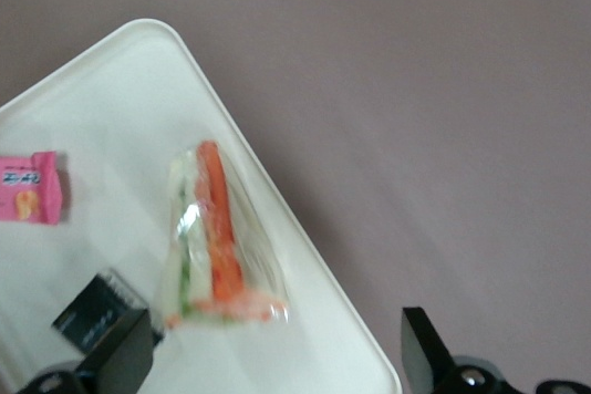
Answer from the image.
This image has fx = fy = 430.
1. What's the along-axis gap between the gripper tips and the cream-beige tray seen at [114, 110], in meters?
0.211 m in the pointing direction.
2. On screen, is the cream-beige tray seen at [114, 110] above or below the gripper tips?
The cream-beige tray seen at [114, 110] appears above the gripper tips in the image.
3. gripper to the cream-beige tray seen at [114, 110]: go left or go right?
It's left for the cream-beige tray seen at [114, 110].
